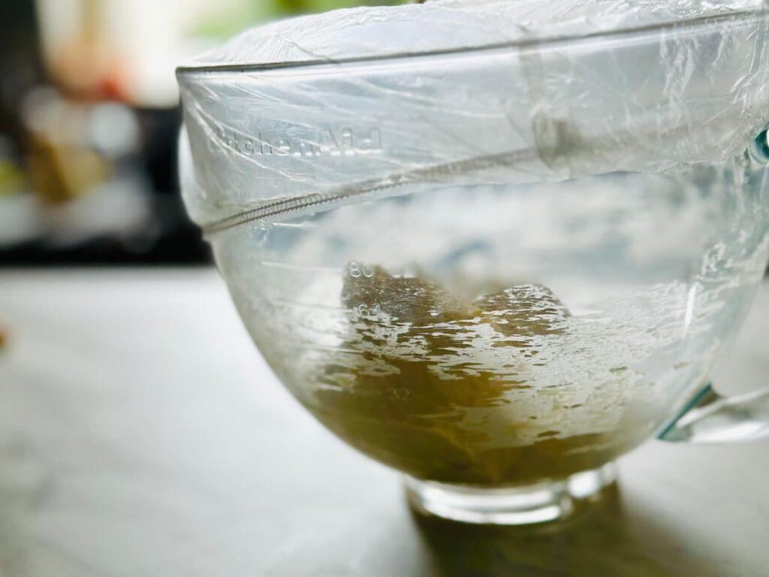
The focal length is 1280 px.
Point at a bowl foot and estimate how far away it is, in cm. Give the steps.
Pixel: (511, 499)
Edges: (411, 506), (614, 480)
Size in pixels = sqrt((614 - 411)^2 + (506 - 480)^2) = 205 px
Actual size: about 8.9 cm
Distance from the camera = focal length * actual size / size in pixels = 1280 * 8.9 / 205 = 55.6 cm
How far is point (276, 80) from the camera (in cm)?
48.0
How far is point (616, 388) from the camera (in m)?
0.501
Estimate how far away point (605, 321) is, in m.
0.485
